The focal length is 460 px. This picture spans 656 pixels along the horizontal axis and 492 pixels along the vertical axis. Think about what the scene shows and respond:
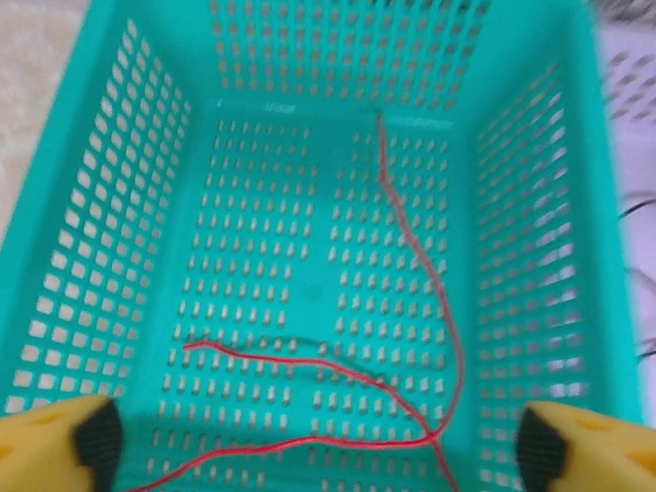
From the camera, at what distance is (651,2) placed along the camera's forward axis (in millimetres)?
307

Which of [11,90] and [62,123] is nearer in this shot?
[62,123]

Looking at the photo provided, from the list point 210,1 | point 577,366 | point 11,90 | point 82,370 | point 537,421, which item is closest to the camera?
point 537,421

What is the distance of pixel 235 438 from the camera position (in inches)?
10.21

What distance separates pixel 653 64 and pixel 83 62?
0.324m

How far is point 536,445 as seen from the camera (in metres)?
0.095

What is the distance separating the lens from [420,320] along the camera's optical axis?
28.8 centimetres

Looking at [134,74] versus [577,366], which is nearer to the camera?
[577,366]

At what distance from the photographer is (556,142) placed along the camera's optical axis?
0.236 meters

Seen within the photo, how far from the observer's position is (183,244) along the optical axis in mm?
296

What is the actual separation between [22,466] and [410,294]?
0.247m

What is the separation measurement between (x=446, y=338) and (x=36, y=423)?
24.3 cm

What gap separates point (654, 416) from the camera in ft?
0.897

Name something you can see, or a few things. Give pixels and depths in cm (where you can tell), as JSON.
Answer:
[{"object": "thin red wire", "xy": [425, 264]}, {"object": "teal perforated plastic basket", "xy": [100, 203], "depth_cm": 23.2}]

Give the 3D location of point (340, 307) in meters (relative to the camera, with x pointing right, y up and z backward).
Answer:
(0.008, -0.038, -0.288)

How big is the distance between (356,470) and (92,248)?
0.610ft

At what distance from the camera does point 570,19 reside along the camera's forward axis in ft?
0.803

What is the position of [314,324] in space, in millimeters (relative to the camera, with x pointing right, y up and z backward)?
(-8, -49, -284)
